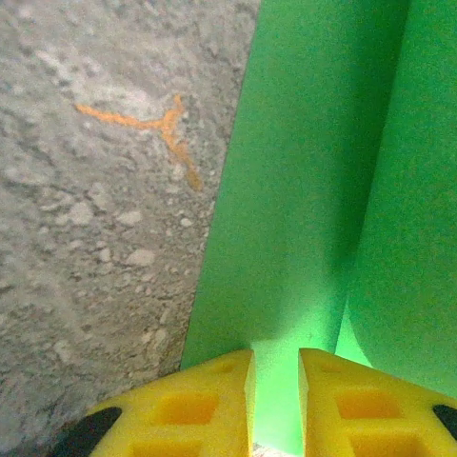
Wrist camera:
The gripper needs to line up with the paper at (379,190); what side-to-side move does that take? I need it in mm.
right by 27 millimeters
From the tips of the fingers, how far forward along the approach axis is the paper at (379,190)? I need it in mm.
22 millimeters
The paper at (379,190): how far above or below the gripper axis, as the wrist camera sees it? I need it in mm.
up by 39 millimeters
